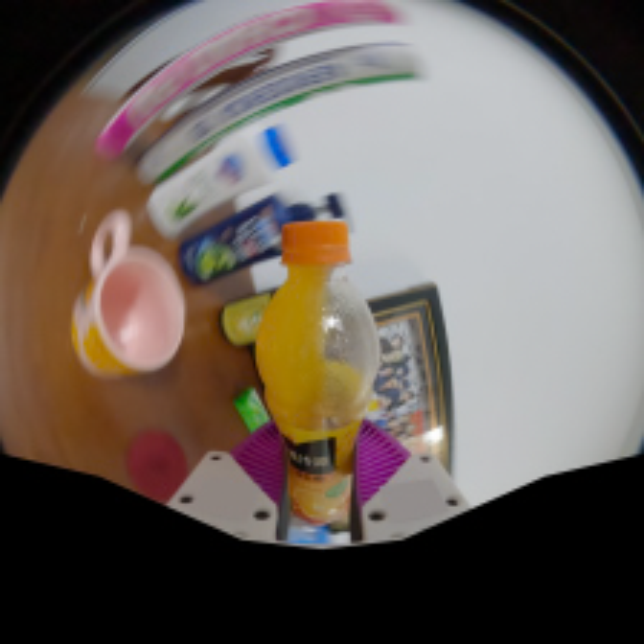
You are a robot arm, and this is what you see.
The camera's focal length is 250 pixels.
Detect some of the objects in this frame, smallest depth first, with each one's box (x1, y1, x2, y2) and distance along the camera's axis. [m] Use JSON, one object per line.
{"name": "red round object", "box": [126, 431, 187, 503], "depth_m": 0.195}
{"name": "white bottle with blue cap", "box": [147, 126, 293, 239], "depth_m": 0.234}
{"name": "dark blue pump bottle", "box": [178, 196, 345, 285], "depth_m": 0.283}
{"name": "green box", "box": [236, 388, 270, 434], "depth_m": 0.379}
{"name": "framed picture", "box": [368, 285, 454, 472], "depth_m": 0.457}

